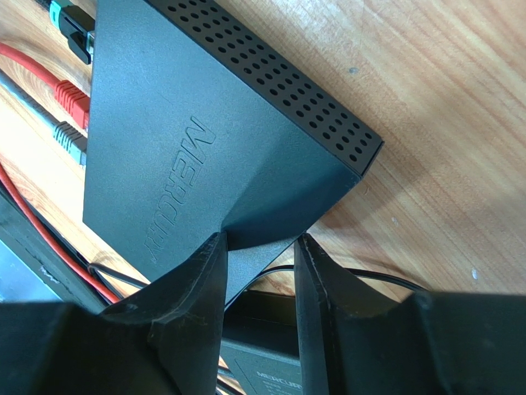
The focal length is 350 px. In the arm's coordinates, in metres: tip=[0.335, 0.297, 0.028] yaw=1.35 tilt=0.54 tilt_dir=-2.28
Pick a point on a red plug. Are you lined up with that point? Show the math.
Red plug: at (71, 96)
Spot straight below the gripper: (259, 237)
Gap right in the image ≈ -0.106 m
Gap up in the image ≈ 0.041 m
Image right, in the arm's axes = (cos(yaw), sin(yaw)) = (cos(1.35), sin(1.35)) = (0.219, 0.976)
Image up, in the arm's axes = (-sin(yaw), cos(yaw)) = (-0.976, 0.219)
Move = gap right × image right + gap up × image up = -0.106 × (0.219, 0.976) + 0.041 × (-0.976, 0.219) = (-0.063, -0.094) m
Goal = tip + move = (0.335, 0.297) + (-0.063, -0.094) = (0.272, 0.203) m
Distance to move = √((-0.063)² + (-0.094)²) = 0.113 m
Lined up (within 0.02 m)? 0.113 ≥ 0.02, so no
